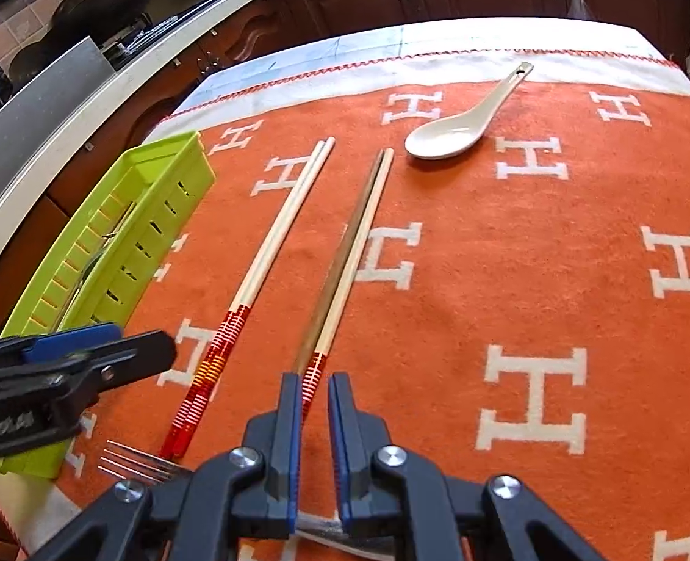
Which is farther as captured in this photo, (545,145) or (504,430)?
(545,145)

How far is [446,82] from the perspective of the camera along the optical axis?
0.283 metres

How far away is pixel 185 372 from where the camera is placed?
193 millimetres

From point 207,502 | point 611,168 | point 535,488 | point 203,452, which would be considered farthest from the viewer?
point 611,168

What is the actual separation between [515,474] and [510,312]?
0.234 ft

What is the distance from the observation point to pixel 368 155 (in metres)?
0.253

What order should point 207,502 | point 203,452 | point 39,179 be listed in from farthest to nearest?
1. point 39,179
2. point 203,452
3. point 207,502

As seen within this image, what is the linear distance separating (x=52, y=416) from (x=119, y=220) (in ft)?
0.954

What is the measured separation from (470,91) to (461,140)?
0.269 ft

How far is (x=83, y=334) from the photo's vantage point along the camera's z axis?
16.4 centimetres

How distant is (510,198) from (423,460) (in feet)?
0.535

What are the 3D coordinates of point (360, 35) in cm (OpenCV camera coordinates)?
(2.8, -33.6, 43.3)

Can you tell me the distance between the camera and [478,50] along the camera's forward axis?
305 mm

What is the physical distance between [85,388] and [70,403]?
1.5 centimetres

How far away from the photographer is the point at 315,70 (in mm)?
376

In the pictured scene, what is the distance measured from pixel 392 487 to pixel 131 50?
0.787 metres

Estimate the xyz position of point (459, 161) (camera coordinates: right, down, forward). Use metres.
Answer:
(0.074, -0.075, 0.222)

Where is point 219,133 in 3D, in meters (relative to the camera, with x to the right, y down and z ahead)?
(-0.129, -0.155, 0.355)

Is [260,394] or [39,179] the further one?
[39,179]

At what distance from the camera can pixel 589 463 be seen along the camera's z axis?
0.357ft

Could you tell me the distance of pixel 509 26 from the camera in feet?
1.115

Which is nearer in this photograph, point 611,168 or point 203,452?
point 203,452

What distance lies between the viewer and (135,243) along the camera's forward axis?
0.231 m
